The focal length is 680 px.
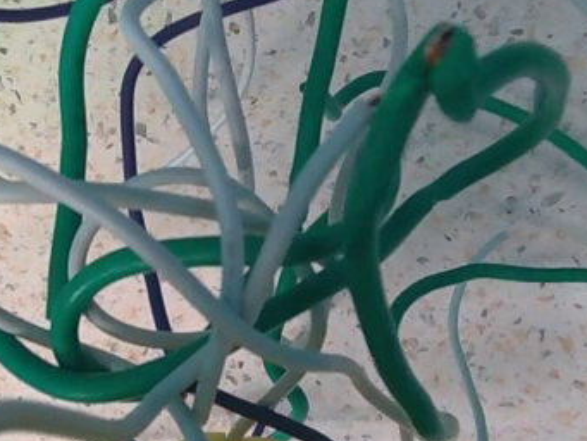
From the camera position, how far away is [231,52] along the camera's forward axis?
16.5 cm

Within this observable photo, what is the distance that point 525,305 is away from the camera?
0.153m

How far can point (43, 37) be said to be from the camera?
0.177m

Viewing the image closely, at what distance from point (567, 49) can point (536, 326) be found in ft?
0.196

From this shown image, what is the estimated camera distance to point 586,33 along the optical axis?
0.485 ft

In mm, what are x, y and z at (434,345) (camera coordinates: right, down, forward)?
(32, 28, 157)

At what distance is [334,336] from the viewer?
162 millimetres

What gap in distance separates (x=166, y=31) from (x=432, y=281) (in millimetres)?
88

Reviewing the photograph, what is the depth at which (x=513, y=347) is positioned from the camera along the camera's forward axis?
15.4 cm

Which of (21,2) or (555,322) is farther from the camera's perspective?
(21,2)

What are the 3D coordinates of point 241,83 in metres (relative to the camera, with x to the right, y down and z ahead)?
(-0.013, -0.033, 0.165)

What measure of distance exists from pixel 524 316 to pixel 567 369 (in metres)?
0.014

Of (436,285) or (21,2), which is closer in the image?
(436,285)

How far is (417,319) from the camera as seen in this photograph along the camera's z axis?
158 mm

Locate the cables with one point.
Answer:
(241,231)

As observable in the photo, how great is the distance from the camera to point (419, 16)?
15.5 cm

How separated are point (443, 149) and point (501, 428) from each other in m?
0.064
